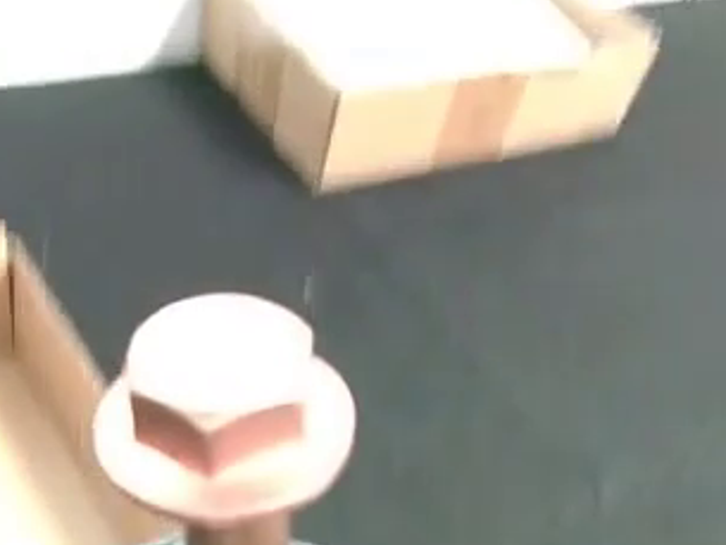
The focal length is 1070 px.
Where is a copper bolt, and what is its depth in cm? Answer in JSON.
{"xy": [224, 424], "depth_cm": 9.3}
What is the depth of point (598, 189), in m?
0.539
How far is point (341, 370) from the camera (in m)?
0.410
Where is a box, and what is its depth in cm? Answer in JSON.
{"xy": [379, 98], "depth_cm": 51.8}
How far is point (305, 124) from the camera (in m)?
0.516
